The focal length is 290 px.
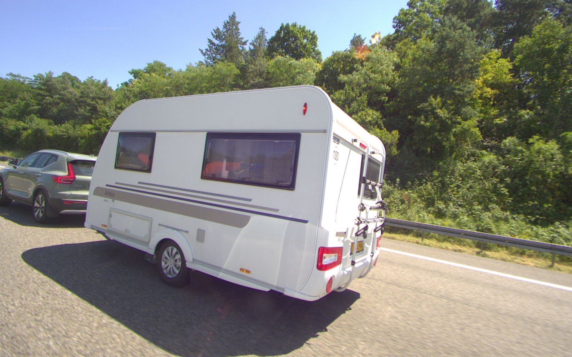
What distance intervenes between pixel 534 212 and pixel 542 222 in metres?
0.57

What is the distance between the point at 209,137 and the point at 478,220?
14.2 meters

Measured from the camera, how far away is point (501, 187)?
1479 centimetres

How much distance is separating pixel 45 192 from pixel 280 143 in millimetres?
6071

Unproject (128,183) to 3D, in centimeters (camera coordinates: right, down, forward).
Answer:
(-241, -5, 446)

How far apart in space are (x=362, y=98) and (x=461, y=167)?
1542 cm

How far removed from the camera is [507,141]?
637 inches

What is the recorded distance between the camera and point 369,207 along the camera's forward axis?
260 cm

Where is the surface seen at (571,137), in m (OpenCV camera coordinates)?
(13.33, -2.20, 13.80)

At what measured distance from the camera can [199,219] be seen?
365 centimetres

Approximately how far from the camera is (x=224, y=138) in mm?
3543

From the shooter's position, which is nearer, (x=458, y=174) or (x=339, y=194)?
(x=339, y=194)

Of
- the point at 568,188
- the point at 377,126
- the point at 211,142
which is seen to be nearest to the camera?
the point at 377,126

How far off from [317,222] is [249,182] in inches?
36.8

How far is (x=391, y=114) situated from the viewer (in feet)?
8.38

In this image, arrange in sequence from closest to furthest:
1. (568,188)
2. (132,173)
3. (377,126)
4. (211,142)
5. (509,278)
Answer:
(377,126) < (211,142) < (132,173) < (509,278) < (568,188)

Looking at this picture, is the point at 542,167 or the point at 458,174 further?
the point at 458,174

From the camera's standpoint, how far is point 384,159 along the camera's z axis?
8.39ft

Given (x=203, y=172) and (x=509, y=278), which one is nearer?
(x=203, y=172)

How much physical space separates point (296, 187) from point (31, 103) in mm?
78250

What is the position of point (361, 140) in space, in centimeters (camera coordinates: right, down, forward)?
(67, -40, 264)

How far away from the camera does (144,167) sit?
14.0ft

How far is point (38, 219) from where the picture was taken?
6918 millimetres
